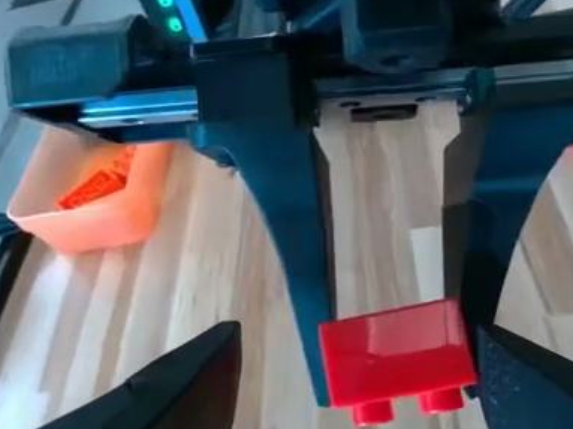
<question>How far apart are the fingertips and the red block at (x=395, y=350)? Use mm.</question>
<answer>8 millimetres</answer>
